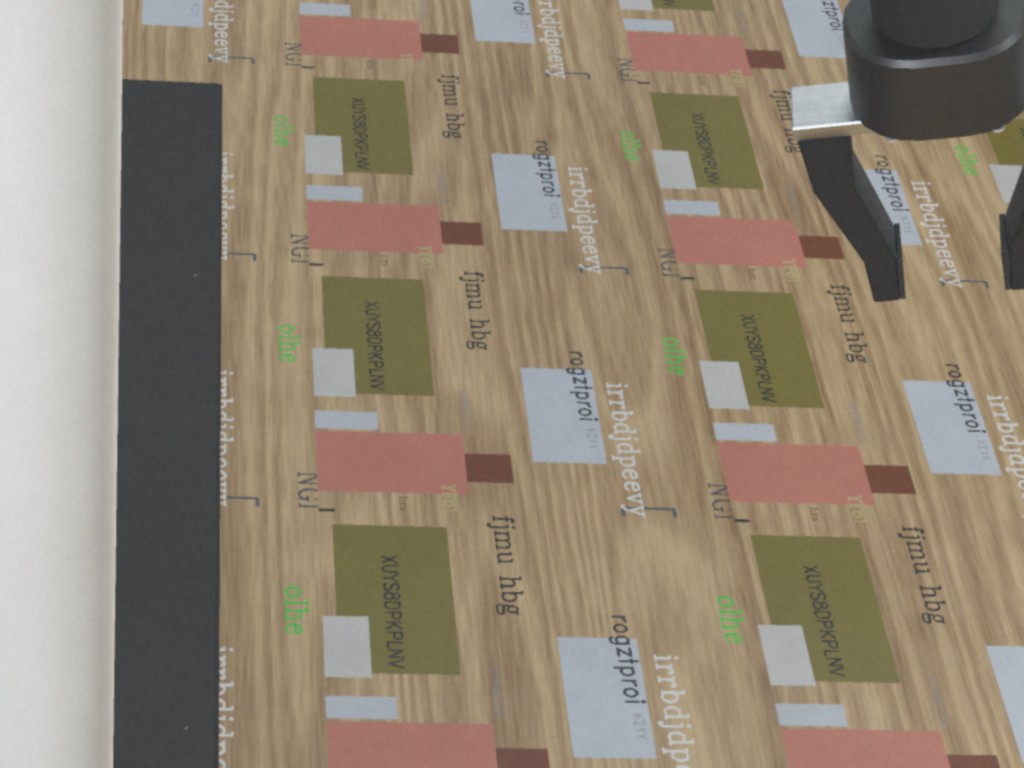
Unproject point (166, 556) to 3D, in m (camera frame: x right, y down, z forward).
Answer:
(-0.144, 0.072, 1.133)

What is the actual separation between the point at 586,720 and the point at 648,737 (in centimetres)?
4.9

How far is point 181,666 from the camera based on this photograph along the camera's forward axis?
1.082m

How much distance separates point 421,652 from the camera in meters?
2.119

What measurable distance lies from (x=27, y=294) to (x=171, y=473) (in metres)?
0.593

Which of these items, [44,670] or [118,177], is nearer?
[118,177]

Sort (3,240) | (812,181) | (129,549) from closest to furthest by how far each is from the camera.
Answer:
1. (3,240)
2. (812,181)
3. (129,549)

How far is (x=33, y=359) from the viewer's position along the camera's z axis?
598mm

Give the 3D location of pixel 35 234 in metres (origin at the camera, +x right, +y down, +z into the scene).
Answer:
(-0.101, -0.032, 0.578)

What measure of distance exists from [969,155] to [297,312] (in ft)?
2.501

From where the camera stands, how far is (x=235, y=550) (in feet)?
7.188

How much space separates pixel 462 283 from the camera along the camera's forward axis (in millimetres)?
2517

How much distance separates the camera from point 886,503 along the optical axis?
2.325 m

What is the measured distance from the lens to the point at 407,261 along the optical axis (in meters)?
2.536

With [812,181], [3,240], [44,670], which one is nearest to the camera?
[3,240]

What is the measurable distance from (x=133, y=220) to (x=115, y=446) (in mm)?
697

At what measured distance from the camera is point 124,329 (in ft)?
4.113

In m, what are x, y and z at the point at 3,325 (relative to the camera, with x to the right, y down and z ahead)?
(-0.111, -0.013, 0.591)

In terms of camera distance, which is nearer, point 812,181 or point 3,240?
point 3,240

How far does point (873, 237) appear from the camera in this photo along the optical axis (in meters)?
0.936

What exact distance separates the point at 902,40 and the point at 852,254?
5.819 ft

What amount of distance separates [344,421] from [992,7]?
4.974 ft

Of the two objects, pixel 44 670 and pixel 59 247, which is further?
pixel 44 670
